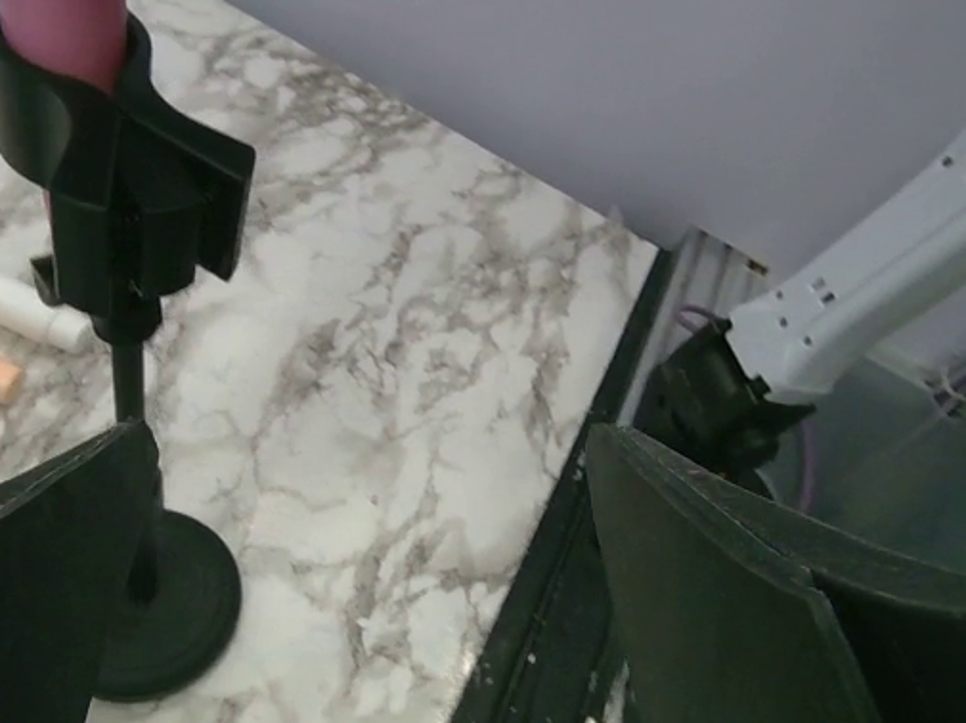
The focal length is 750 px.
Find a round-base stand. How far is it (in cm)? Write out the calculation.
Pixel: (169, 634)
Opposite edges: (141, 701), (212, 532)
Size in pixels = sqrt((212 - 141)^2 + (701 - 532)^2) = 183 px
True size ≈ 9.9 cm
Distance = focal length * true size / size in pixels = 750 * 9.9 / 183 = 40.6 cm
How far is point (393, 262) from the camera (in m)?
0.646
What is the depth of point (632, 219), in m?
0.808
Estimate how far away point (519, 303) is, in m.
0.660
